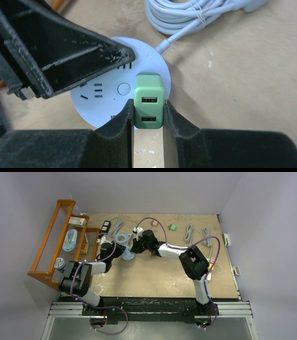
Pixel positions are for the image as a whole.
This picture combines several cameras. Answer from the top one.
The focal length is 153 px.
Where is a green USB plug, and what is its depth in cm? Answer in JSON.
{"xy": [149, 100], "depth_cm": 12.2}
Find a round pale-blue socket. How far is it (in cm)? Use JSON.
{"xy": [101, 102], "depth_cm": 15.7}
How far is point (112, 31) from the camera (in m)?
0.25
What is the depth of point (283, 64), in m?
0.17
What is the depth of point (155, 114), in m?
0.12
